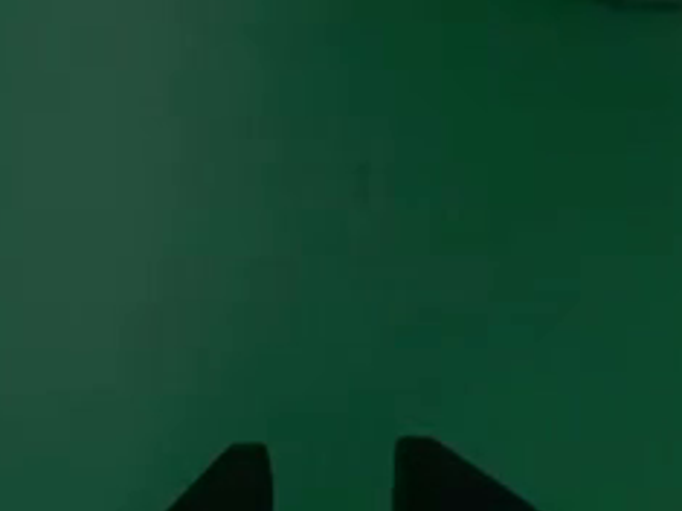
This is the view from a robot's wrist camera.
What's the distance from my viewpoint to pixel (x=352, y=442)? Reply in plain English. I'd say 22.5 cm.
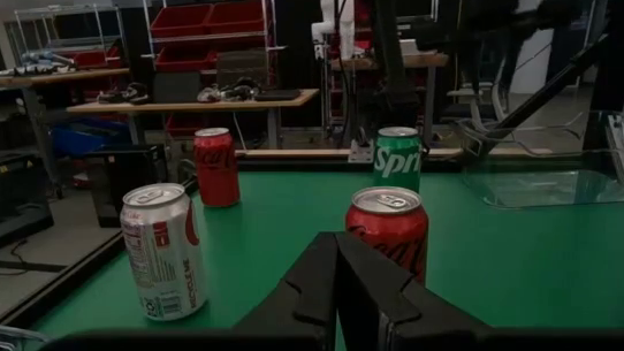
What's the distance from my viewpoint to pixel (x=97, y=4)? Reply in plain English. I'd say 387.4 cm.
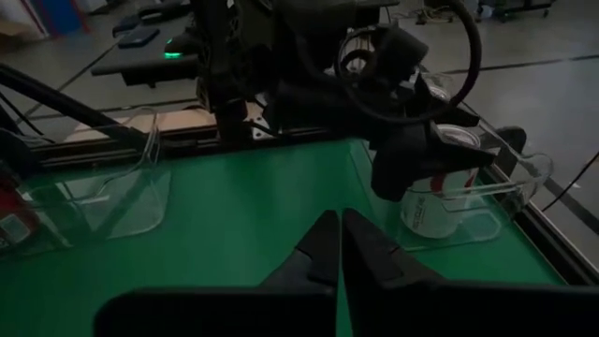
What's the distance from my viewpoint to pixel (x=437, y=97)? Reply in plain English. I'd say 30.2 cm.
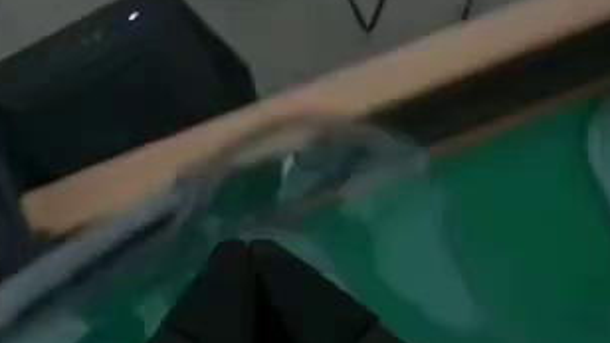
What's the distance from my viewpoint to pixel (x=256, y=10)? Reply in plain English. I'd say 118.8 cm.
